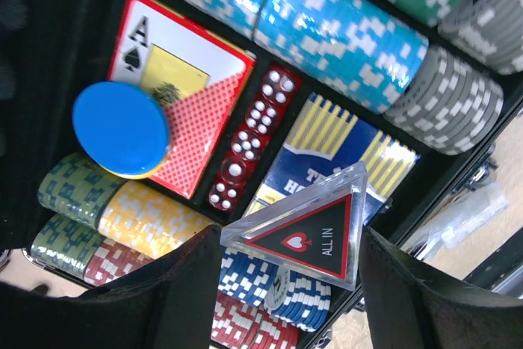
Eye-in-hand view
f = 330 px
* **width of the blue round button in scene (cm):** 5
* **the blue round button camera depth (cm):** 16
